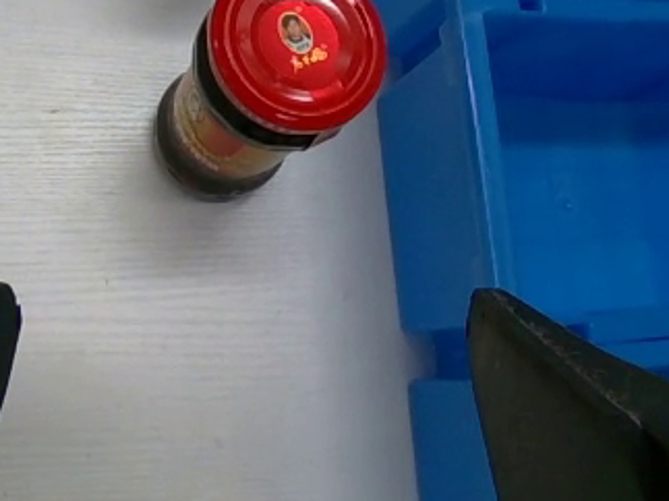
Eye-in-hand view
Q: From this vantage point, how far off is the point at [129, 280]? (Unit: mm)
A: 383 millimeters.
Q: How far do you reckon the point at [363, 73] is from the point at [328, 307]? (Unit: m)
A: Somewhere around 0.156 meters.
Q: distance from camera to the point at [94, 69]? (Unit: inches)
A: 15.4 inches or so.
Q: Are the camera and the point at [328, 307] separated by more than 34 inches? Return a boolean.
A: false
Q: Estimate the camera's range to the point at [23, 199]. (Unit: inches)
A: Somewhere near 14.6 inches.
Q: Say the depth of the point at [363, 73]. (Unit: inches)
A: About 11.6 inches from the camera.
